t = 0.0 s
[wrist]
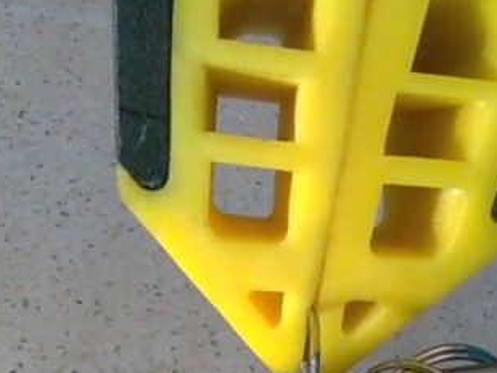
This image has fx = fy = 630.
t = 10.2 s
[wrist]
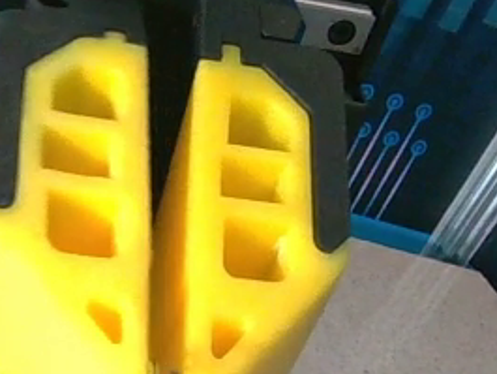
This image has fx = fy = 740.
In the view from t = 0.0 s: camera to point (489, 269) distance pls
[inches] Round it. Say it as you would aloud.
twelve inches

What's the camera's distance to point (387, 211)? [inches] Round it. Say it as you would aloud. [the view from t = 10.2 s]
thirty-five inches

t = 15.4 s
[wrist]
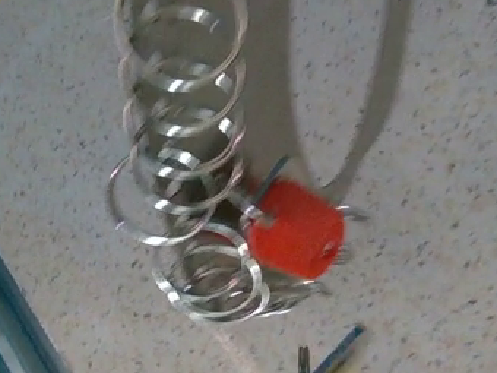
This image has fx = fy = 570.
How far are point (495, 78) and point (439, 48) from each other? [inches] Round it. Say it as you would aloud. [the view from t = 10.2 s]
three inches

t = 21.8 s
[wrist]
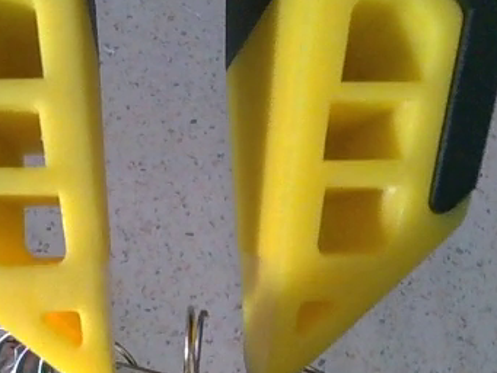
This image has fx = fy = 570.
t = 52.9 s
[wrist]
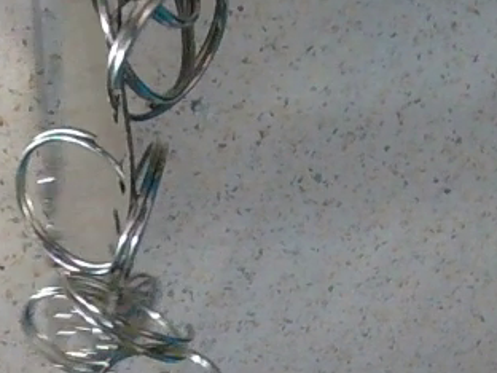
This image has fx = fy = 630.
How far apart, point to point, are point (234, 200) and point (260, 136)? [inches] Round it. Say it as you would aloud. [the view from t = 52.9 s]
one inch

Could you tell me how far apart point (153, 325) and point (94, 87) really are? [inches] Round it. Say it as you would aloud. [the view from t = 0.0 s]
six inches

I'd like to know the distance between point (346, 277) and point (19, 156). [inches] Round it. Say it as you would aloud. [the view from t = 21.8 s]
two inches

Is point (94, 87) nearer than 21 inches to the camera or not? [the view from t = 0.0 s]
yes

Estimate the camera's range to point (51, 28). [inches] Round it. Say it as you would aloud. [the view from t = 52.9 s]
eight inches

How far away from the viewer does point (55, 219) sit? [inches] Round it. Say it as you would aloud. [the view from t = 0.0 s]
eleven inches

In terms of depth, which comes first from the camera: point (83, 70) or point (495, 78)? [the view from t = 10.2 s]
point (83, 70)

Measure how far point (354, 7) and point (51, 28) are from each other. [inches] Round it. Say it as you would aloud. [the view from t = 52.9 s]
five inches

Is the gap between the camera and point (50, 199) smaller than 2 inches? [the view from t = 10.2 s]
no

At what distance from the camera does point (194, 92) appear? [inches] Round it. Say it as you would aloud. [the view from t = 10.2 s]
five inches

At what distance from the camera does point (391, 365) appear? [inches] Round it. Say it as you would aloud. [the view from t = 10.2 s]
twenty-four inches

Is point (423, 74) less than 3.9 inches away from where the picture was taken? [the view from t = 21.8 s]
yes

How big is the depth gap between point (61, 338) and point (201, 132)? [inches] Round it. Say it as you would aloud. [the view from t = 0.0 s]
seven inches

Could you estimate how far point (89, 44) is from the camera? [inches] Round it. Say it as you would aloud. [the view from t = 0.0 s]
fifteen inches

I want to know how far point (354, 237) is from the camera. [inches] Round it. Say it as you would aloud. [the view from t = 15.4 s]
ten inches

